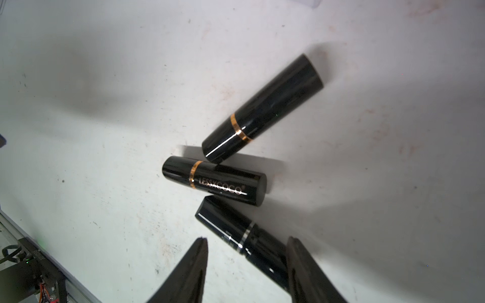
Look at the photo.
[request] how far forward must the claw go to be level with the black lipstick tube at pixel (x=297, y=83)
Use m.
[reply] 0.025 m
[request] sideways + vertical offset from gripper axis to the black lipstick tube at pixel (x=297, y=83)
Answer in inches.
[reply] 1.0 in to the right / 3.1 in up
